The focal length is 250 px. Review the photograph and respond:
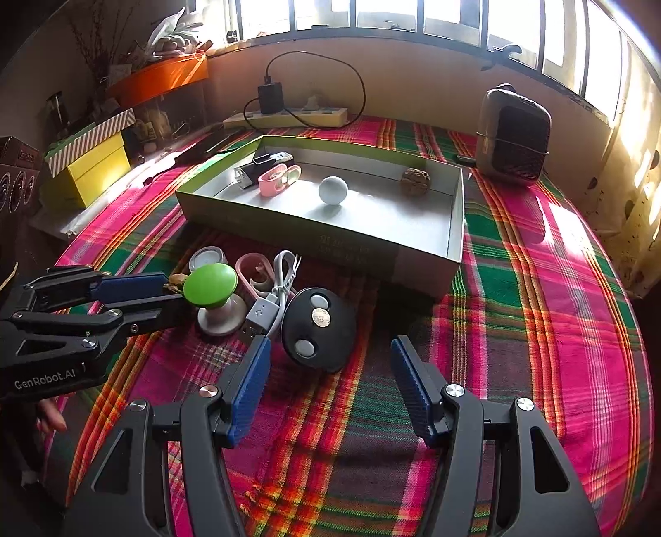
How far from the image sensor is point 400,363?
99mm

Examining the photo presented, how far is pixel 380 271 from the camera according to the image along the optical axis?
161 mm

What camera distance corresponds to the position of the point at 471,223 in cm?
21.4

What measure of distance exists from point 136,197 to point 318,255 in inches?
12.42

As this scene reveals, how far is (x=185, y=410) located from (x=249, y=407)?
0.024 meters

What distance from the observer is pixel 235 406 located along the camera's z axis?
69 millimetres

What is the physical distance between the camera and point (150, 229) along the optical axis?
223mm

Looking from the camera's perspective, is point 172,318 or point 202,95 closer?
point 172,318

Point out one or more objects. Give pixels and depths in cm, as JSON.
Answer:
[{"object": "black key fob", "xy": [316, 329], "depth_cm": 12.6}]

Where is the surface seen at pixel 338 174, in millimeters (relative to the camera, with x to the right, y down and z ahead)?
(11, -114, 267)

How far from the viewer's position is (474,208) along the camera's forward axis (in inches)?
9.05

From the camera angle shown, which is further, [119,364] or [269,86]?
[269,86]

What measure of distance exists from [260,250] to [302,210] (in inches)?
2.33

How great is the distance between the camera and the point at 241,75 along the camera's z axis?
459 mm

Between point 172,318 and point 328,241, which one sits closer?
point 172,318

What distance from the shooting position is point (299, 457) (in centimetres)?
9.9

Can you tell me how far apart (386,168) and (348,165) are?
44 mm

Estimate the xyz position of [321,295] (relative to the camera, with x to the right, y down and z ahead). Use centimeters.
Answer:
(-0.4, 1.0, 13.9)
